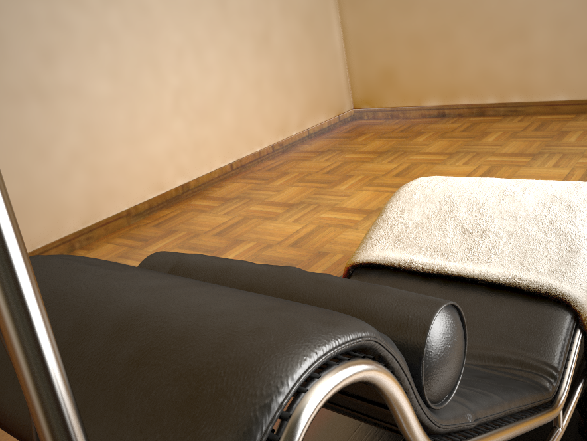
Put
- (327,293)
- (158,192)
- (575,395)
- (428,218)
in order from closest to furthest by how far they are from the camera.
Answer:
(327,293) < (575,395) < (428,218) < (158,192)

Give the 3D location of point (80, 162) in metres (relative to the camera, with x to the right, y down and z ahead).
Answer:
(-1.19, -0.33, 3.28)

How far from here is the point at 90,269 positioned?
76 centimetres

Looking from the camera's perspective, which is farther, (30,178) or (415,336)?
(30,178)

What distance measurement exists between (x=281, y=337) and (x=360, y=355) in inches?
3.4

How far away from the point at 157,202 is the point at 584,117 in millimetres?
2980

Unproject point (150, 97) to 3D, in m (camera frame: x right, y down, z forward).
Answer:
(-0.89, -0.76, 3.60)

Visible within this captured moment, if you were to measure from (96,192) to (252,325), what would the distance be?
304 cm

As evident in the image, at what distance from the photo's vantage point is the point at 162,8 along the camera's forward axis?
11.8 ft

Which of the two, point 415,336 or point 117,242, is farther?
point 117,242

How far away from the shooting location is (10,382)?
622 mm

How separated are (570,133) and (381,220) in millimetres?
2662

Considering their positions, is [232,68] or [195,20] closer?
[195,20]

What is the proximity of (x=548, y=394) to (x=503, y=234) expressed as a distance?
435mm

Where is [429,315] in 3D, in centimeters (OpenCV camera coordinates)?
(16, 11, 70)

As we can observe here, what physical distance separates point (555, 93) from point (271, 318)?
169 inches

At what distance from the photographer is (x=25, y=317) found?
1.08ft

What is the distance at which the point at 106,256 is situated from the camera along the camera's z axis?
123 inches

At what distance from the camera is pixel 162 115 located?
3.69 m

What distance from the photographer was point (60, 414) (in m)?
0.35

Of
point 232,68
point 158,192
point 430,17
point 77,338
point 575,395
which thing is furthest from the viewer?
point 430,17

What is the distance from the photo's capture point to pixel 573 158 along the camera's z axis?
3278 mm

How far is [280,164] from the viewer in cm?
430
